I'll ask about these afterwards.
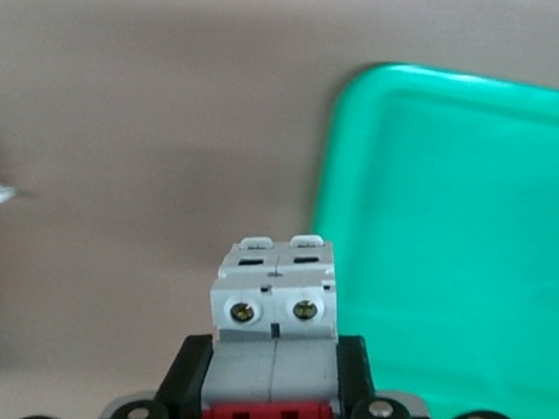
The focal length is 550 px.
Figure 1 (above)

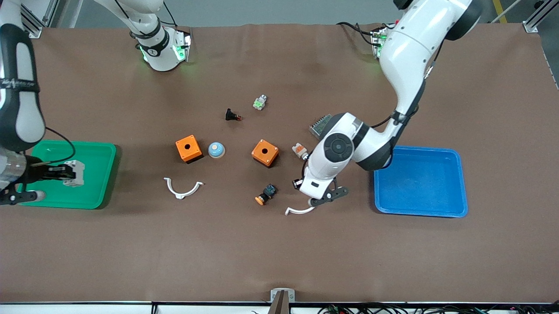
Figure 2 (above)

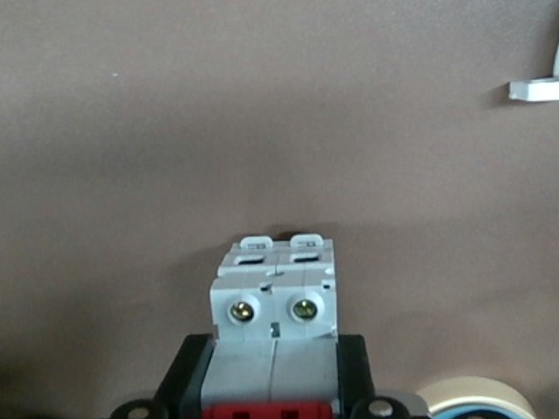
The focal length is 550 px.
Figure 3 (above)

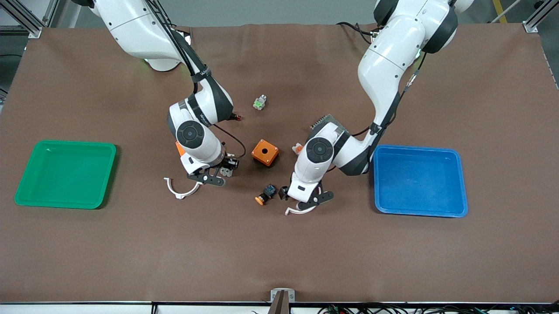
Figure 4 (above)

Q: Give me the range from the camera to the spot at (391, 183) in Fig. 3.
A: 7.7 inches
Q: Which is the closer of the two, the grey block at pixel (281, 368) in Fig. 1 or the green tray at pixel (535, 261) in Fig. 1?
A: the grey block
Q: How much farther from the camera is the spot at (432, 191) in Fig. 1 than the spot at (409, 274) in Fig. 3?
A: 6.0 inches
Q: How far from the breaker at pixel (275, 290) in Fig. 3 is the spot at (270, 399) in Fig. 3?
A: 1.1 inches
